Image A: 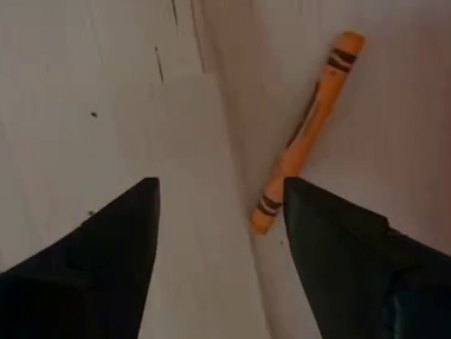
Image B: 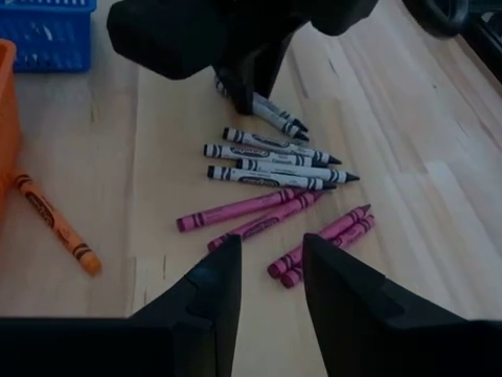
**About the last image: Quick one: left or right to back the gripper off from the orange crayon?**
right

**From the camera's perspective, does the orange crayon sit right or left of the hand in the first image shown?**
right

